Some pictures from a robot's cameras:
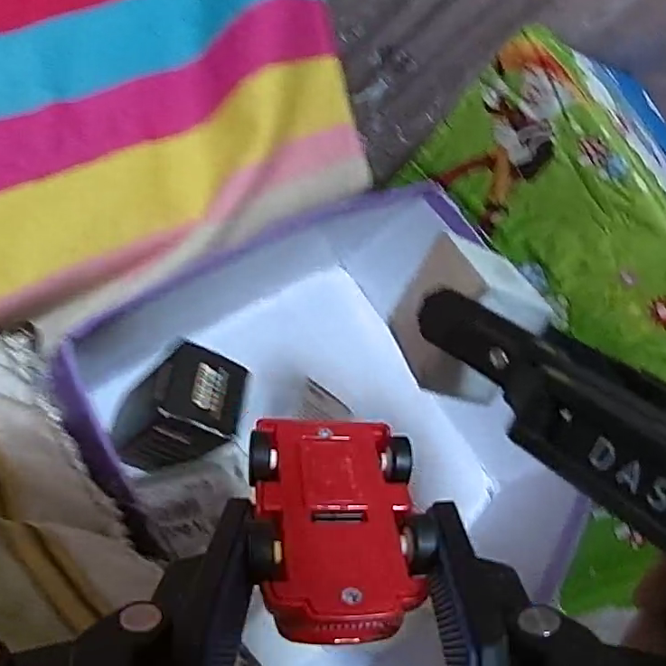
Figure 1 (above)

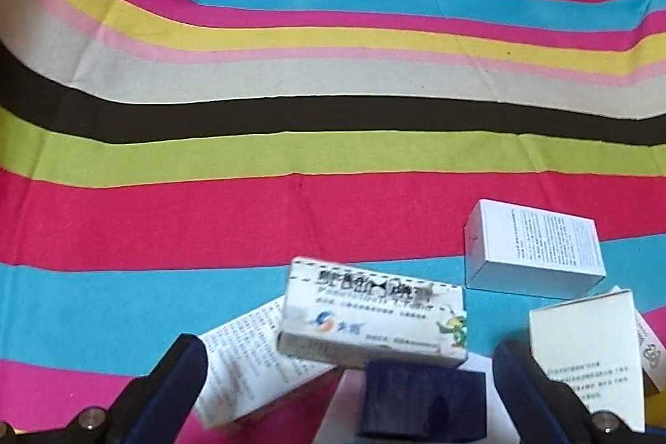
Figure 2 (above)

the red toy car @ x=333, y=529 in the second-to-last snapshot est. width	2.8 cm
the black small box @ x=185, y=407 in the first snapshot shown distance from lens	23.4 cm
